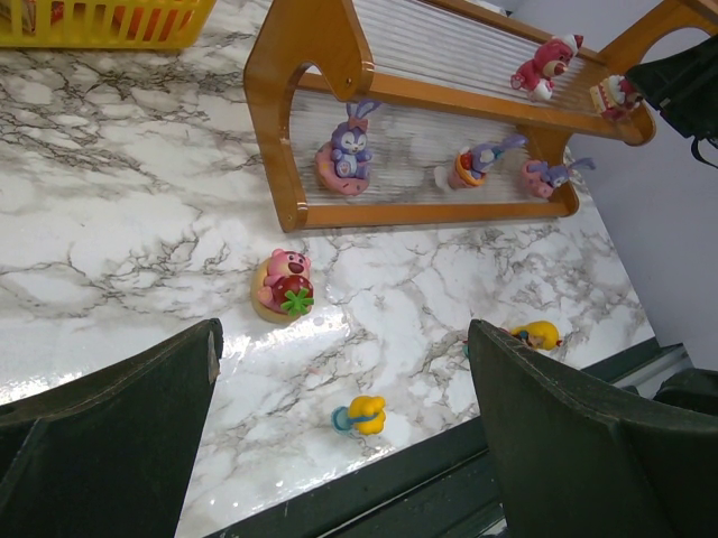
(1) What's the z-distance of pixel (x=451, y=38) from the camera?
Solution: 0.421 m.
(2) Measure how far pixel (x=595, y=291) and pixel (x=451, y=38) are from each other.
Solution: 0.460 m.
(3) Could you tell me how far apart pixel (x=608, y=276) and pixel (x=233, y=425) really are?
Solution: 0.648 m.
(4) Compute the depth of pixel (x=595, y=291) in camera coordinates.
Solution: 0.683 m.
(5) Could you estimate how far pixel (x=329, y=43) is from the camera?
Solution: 0.325 m.
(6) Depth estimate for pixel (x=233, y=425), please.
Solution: 0.338 m.
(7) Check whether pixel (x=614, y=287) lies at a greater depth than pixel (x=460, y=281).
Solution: Yep.
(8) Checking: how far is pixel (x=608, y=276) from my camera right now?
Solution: 0.724 m.
